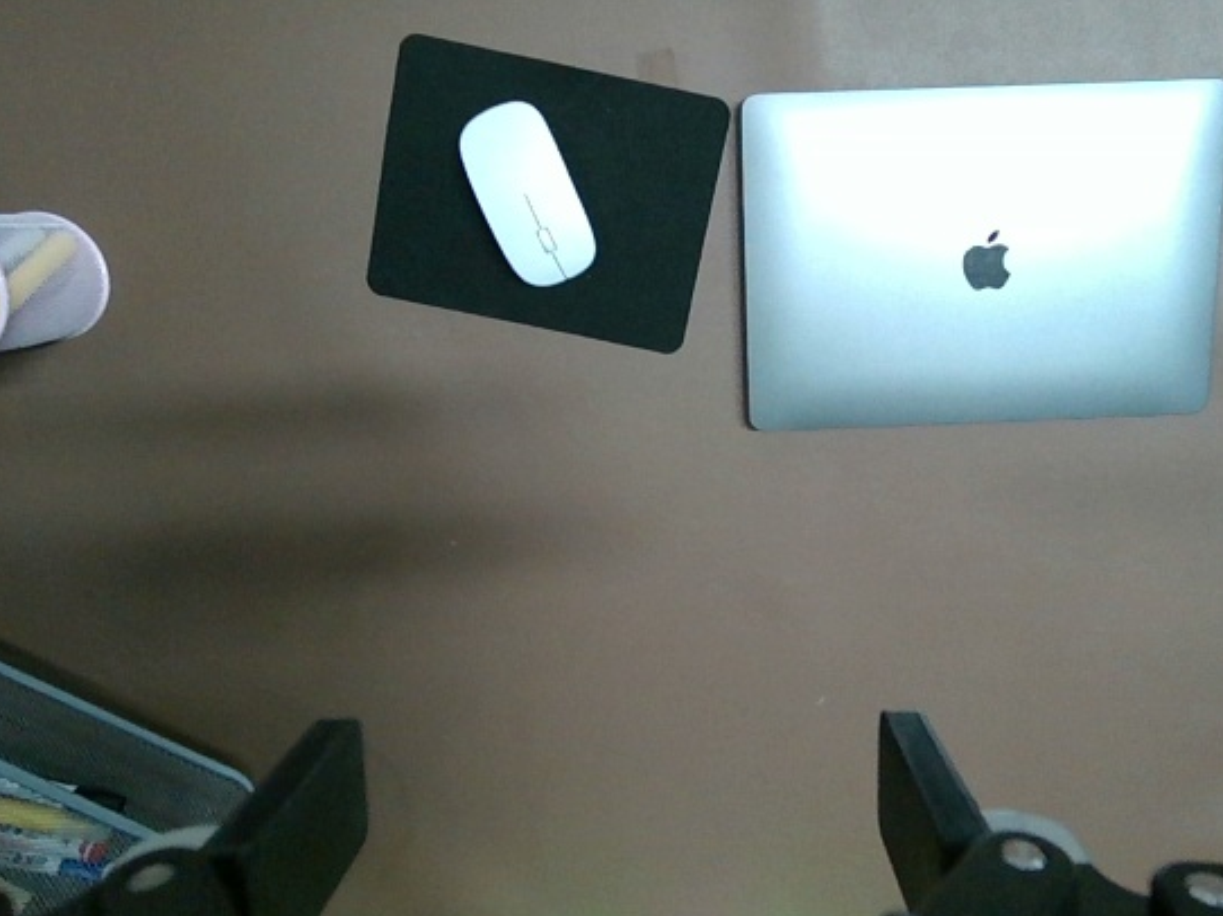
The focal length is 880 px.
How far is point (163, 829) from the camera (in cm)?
59.2
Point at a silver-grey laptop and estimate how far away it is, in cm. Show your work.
Location: (973, 253)
Opposite edges: (746, 262), (1217, 247)
Size in the image = √((1217 − 746)² + (262 − 247)²) = 471 px
Physical size ≈ 29.9 cm
Depth = focal length × physical size / size in the image = 880 × 29.9 / 471 = 55.9 cm
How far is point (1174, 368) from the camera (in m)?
0.56
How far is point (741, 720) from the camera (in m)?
0.62
